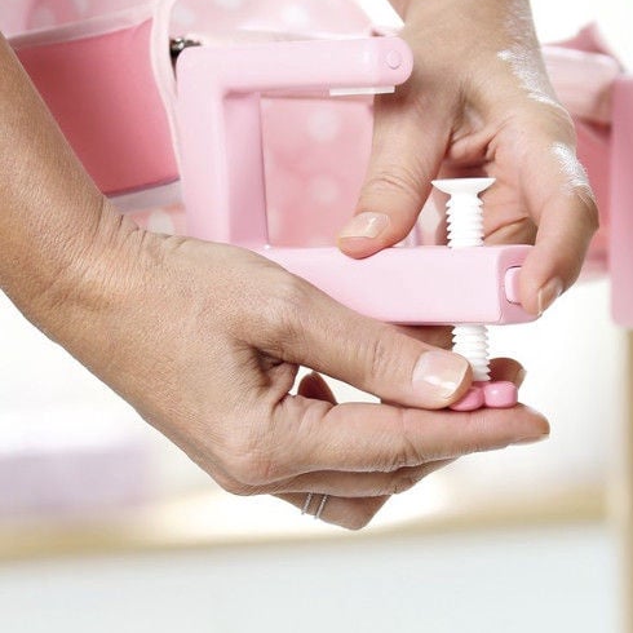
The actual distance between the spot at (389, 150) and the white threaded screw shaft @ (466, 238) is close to 0.08 m.
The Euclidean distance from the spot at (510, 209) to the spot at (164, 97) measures 0.12 m.
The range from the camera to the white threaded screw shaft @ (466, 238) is 0.65 m.
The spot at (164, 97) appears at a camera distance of 0.74 m.
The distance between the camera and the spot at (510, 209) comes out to 0.75 m.
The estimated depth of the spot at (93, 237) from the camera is 0.67 m.
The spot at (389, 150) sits 0.72 m from the camera.
